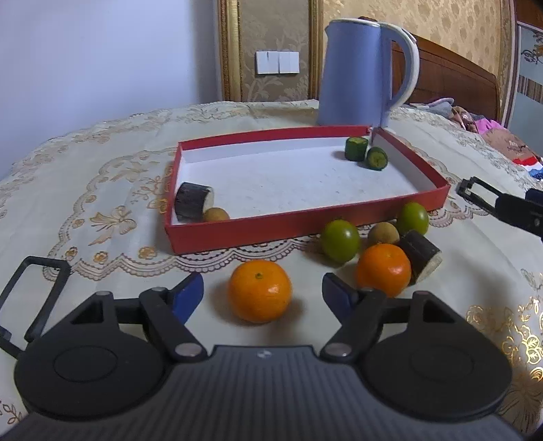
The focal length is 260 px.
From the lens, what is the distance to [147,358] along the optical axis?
0.053m

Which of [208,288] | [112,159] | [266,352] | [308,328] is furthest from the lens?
[112,159]

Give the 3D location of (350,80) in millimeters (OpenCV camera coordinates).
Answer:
(145, -251, 395)

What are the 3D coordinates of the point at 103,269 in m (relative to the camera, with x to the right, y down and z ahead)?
(-0.152, 0.046, 0.193)

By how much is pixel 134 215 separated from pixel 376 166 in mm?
318

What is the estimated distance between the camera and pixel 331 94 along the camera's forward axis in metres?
0.436

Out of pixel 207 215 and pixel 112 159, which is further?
pixel 112 159

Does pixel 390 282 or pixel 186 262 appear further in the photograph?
pixel 186 262

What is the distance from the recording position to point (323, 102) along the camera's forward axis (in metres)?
0.464

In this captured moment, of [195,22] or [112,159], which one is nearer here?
[112,159]

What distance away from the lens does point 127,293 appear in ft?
0.579

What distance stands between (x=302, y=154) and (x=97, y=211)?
0.293m

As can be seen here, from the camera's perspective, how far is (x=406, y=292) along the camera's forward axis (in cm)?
18.1

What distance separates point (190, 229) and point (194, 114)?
1.498ft

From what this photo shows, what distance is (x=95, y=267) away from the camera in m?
0.193

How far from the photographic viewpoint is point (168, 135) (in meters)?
0.449

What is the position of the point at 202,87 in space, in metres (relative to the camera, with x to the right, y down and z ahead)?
(-0.266, -0.514, 0.865)

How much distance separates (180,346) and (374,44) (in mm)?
496

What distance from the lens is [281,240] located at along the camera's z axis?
0.230m

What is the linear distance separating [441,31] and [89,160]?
6.174 ft

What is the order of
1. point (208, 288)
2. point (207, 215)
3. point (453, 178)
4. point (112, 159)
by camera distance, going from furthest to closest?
point (112, 159) > point (453, 178) > point (207, 215) > point (208, 288)

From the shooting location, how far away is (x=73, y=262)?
0.196 metres

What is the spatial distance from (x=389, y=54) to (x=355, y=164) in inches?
9.82
